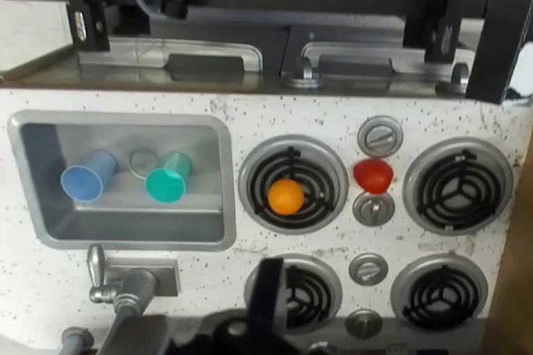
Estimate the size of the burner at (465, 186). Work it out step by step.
Actual size: about 12.9 cm
Edge pixels: (404, 186), (511, 186)
Size in the image = 511 - 404 = 107 px
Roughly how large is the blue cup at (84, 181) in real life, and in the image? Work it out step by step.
Actual size: about 7.5 cm
Edge pixels: (66, 193), (116, 162)
Size in the image = sqrt((116 - 66)^2 + (193 - 162)^2) = 59 px
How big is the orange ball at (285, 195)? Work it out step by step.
Actual size: about 4.3 cm
Edge pixels: (285, 178), (285, 215)
Size in the image = 215 - 178 = 37 px
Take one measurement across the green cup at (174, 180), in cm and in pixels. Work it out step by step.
Actual size: about 4.2 cm
Edge pixels: (158, 168), (186, 189)
Size in the image = sqrt((186 - 158)^2 + (189 - 168)^2) = 35 px
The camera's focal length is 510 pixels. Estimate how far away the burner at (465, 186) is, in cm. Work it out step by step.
Distance from the camera = focal length * actual size / size in the image = 510 * 12.9 / 107 = 61.5 cm
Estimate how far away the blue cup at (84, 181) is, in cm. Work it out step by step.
Distance from the camera = focal length * actual size / size in the image = 510 * 7.5 / 59 = 64.8 cm
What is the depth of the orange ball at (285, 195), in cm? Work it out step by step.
Distance from the camera = focal length * actual size / size in the image = 510 * 4.3 / 37 = 59.3 cm
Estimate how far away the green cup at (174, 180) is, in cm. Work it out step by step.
Distance from the camera = focal length * actual size / size in the image = 510 * 4.2 / 35 = 61.2 cm
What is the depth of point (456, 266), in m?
0.686
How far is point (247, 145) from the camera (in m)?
0.612
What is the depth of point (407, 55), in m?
0.685
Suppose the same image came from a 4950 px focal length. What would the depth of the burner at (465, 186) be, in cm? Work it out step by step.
Distance from the camera = focal length * actual size / size in the image = 4950 * 12.9 / 107 = 596.8 cm
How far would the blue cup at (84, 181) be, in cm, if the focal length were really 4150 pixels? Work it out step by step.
Distance from the camera = focal length * actual size / size in the image = 4150 * 7.5 / 59 = 527.5 cm
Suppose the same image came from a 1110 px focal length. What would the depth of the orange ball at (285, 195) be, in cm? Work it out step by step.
Distance from the camera = focal length * actual size / size in the image = 1110 * 4.3 / 37 = 129.0 cm
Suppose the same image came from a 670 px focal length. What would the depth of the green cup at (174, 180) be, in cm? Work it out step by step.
Distance from the camera = focal length * actual size / size in the image = 670 * 4.2 / 35 = 80.4 cm
